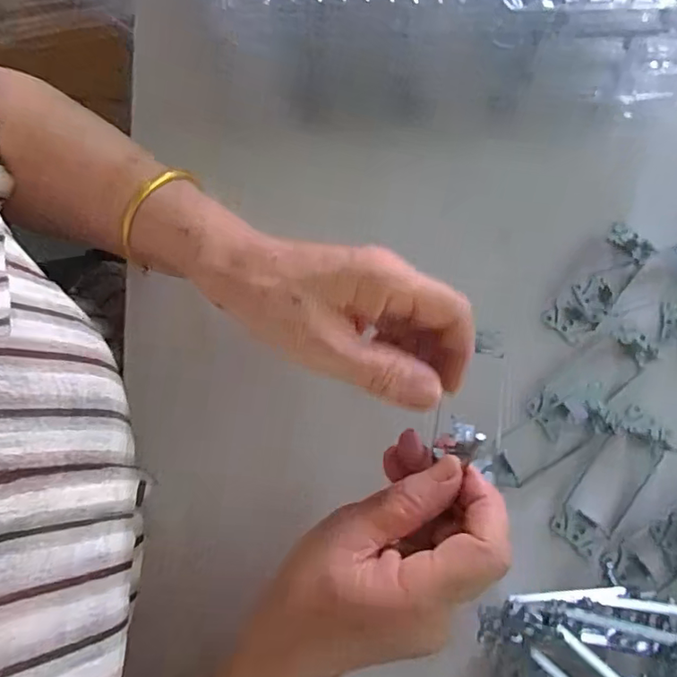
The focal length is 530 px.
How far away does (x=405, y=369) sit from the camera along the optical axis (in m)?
0.257

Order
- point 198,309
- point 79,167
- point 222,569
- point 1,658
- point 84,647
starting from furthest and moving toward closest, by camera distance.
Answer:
point 198,309 → point 222,569 → point 79,167 → point 84,647 → point 1,658

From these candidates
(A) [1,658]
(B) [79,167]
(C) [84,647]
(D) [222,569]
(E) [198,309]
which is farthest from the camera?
(E) [198,309]

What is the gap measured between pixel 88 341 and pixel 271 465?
0.161 metres

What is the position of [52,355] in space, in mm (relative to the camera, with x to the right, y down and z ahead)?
(-121, 7, 236)

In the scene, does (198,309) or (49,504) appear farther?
(198,309)

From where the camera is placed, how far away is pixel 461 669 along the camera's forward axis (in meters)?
0.326

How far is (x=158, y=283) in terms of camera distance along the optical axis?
0.369m

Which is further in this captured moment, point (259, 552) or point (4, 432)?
point (259, 552)

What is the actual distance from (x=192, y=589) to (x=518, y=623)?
0.639 feet

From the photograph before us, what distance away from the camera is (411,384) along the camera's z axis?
0.849ft

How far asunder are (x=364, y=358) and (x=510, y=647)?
0.706 feet

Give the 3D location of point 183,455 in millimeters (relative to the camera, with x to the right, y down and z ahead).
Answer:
(-103, 77, 368)

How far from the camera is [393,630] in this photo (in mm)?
242

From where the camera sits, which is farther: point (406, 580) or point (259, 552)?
point (259, 552)

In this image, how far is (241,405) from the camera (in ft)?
1.257

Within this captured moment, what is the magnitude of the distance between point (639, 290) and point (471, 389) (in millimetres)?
150

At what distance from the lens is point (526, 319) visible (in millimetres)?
375

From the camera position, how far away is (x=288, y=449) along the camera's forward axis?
38.0cm

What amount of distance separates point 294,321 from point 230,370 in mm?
146

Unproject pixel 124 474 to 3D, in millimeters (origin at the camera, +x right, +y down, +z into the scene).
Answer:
(-101, 64, 265)

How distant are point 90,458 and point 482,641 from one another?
9.92 inches

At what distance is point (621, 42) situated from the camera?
32.4 cm
